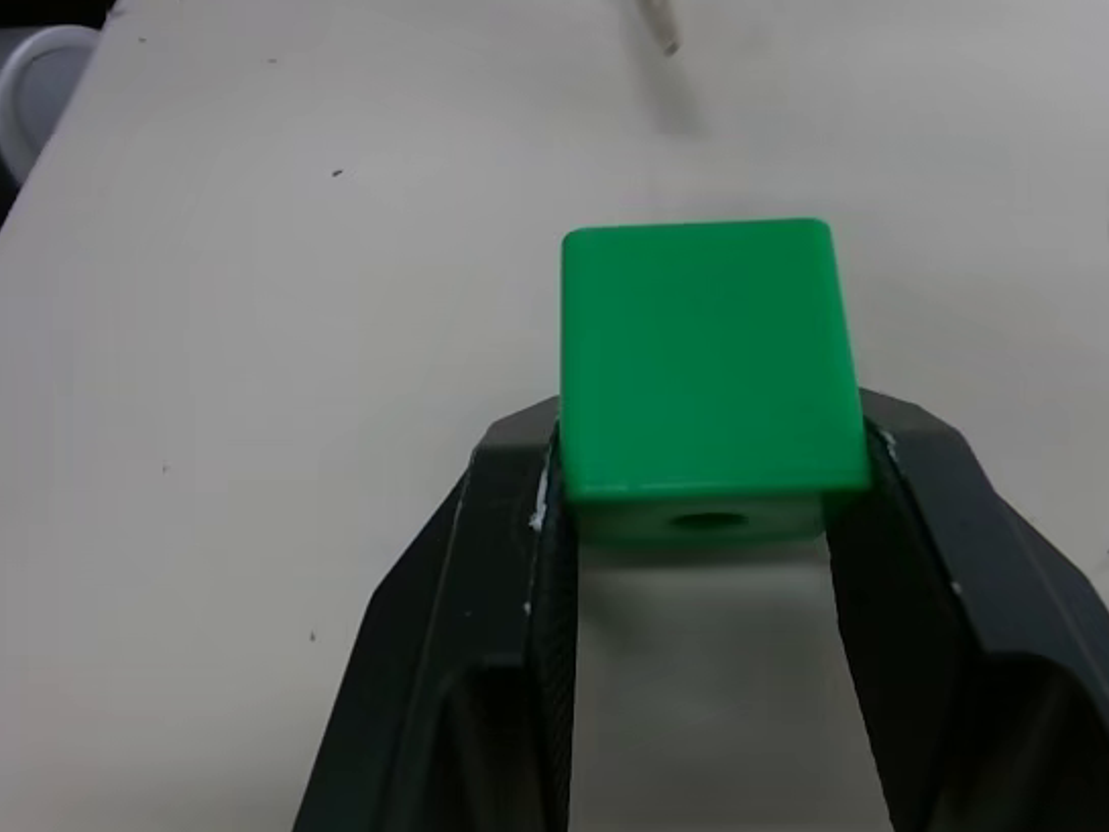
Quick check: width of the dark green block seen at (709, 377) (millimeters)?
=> 27 millimeters
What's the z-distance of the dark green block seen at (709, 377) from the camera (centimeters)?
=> 7.5 centimeters
